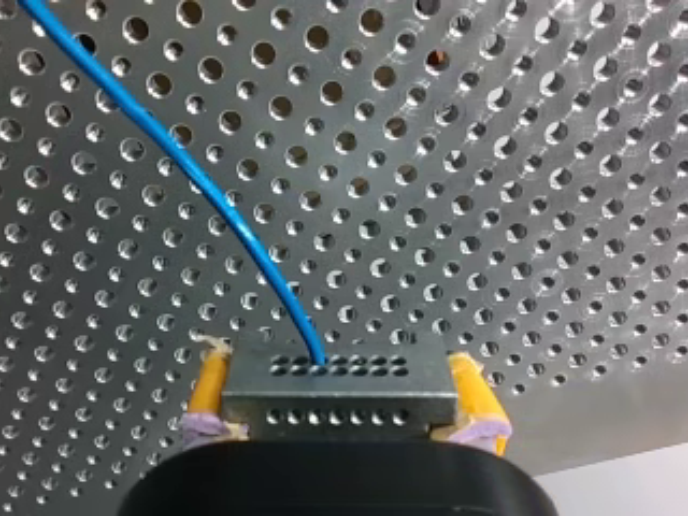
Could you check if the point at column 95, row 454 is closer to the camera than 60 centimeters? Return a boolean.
True
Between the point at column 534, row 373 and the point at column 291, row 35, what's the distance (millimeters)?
199 millimeters
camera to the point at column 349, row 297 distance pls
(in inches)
11.5 inches
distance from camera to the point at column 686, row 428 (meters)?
0.348 meters
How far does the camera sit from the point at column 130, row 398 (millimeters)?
315 millimeters
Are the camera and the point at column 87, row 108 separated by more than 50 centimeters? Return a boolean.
False
